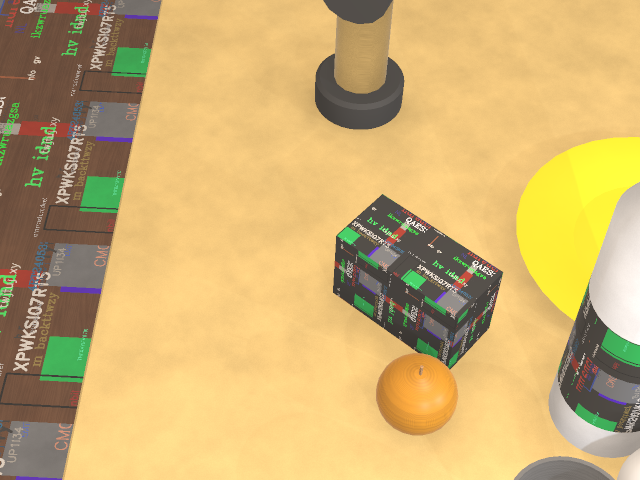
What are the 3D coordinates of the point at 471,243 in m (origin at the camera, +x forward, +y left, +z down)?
(1.021, -0.137, 0.003)

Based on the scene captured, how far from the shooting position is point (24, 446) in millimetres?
1767

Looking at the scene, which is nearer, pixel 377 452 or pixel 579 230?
pixel 377 452

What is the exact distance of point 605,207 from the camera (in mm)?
1047

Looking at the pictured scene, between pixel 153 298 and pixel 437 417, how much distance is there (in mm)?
273

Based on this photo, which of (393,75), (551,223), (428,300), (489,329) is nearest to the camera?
(428,300)

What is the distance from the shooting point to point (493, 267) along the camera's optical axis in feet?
2.96

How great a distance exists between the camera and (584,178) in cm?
106.1

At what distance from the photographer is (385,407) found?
86.8 centimetres

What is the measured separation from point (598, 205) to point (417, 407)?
12.28 inches

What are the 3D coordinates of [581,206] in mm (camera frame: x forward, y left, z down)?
(1046, -243, -31)

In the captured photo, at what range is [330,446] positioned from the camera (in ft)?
2.91

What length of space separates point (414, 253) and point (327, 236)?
133 millimetres

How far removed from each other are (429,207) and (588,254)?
0.15 metres

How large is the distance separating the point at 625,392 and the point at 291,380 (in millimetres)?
268

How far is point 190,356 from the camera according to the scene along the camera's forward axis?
93.7cm

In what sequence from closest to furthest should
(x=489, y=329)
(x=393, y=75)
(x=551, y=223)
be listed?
(x=489, y=329) → (x=551, y=223) → (x=393, y=75)

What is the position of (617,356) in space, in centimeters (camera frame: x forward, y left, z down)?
(78.8, -20.8, 8.2)

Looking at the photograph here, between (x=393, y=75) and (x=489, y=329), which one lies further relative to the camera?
(x=393, y=75)

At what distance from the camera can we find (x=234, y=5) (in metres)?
1.22

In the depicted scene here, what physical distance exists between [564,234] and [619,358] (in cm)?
24.9

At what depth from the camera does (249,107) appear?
3.683ft

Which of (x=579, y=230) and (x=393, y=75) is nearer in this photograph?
(x=579, y=230)
